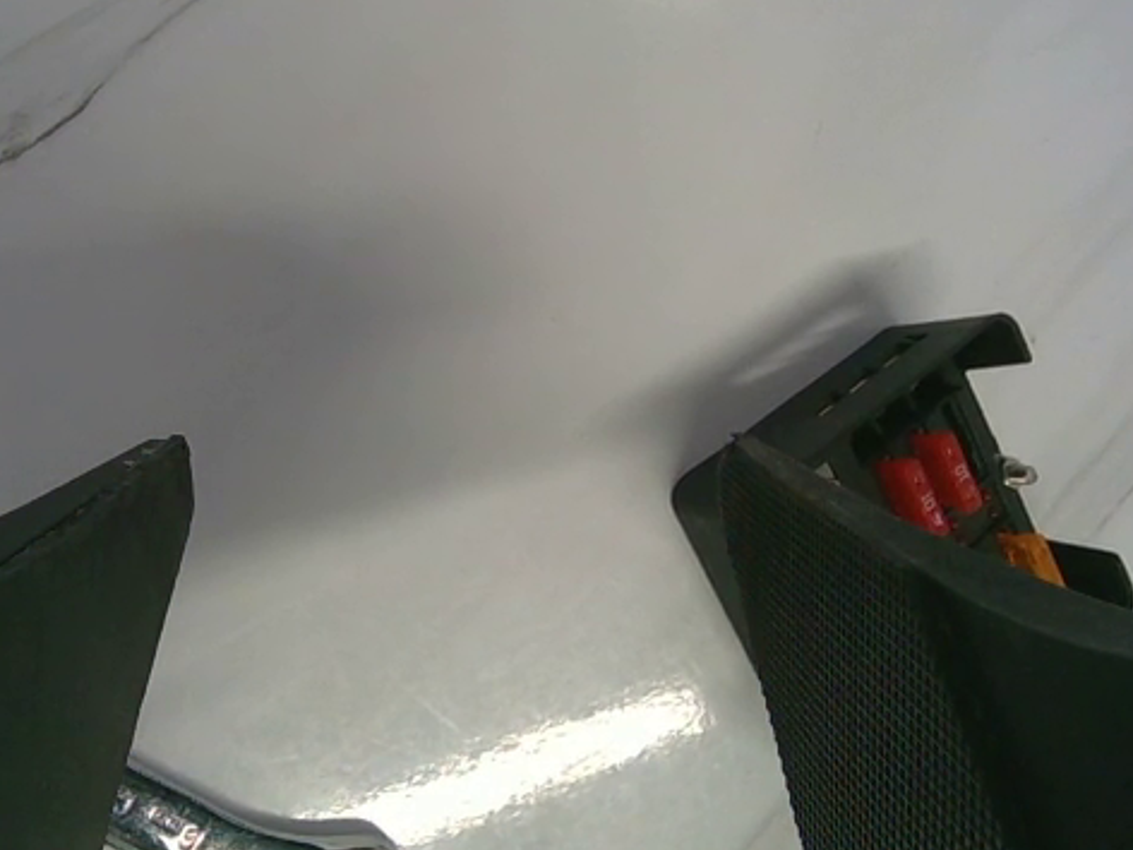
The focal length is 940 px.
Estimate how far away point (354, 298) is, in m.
0.198
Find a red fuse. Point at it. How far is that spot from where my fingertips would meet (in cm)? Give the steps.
Where the fingertips would meet: pixel (414, 450), depth: about 15.0 cm
Red fuse: pixel (942, 452), depth: about 21.0 cm
Ahead = object depth - fingertip depth = 21.0 - 15.0 = 6.0 cm
Right of the fingertips: about 11.6 cm
Down from the fingertips: about 0.8 cm
Total distance = sqrt(ahead^2 + right^2 + down^2) = sqrt(6.0^2 + 11.6^2 + 0.8^2) = 13.1 cm
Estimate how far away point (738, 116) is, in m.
0.236
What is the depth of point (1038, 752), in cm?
6.8
